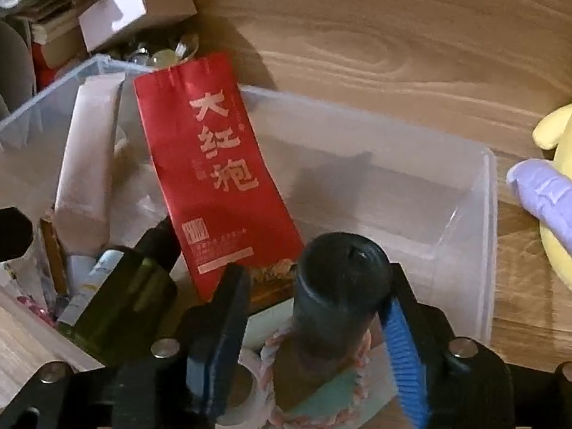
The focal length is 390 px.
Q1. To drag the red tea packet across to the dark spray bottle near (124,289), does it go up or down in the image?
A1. Down

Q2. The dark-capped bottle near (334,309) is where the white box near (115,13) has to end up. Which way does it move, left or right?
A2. Right

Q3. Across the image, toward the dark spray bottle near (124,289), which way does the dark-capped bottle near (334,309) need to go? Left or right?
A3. Left

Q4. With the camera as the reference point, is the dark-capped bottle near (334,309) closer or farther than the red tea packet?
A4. Closer

